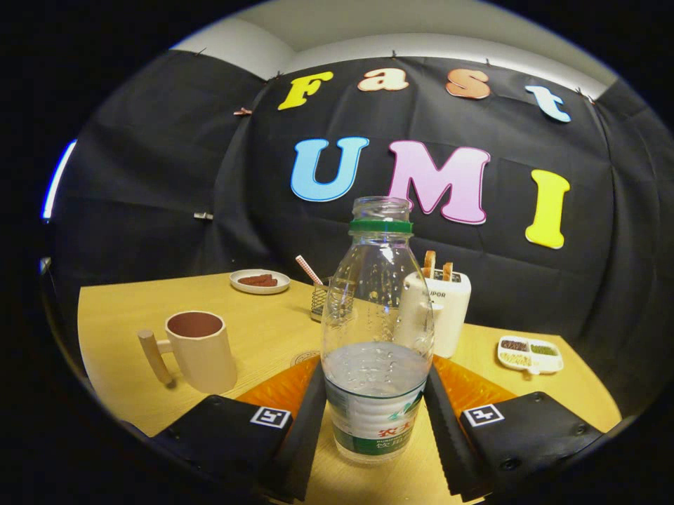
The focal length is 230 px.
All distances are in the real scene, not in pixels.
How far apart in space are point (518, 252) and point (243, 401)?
0.75 metres

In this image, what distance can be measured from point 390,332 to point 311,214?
82.6cm

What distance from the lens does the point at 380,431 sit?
0.09 metres

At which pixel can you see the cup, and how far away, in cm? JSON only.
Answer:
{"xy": [201, 349], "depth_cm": 21.4}

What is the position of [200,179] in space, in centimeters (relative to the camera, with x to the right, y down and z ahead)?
(-75.5, -44.9, 102.5)

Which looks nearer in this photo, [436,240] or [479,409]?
[479,409]

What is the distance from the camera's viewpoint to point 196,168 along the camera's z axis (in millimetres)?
992

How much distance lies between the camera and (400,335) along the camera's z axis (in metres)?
0.09

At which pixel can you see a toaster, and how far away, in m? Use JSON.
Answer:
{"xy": [444, 308], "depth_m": 0.338}

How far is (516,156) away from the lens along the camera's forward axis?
1.712ft

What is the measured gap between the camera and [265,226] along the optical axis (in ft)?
3.31

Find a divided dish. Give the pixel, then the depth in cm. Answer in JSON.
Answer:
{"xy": [529, 354], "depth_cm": 29.9}

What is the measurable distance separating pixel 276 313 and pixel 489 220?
672 mm

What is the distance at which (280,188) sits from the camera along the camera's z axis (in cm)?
96.6

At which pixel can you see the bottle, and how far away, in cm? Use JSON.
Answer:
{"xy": [376, 337], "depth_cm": 9.5}

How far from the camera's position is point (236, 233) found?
108.4 cm

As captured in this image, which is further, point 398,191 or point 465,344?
point 398,191

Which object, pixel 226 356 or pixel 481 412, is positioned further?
pixel 226 356

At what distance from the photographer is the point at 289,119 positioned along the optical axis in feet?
3.17

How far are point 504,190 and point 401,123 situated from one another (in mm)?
462

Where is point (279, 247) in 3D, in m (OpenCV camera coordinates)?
(-0.248, -0.027, 0.974)
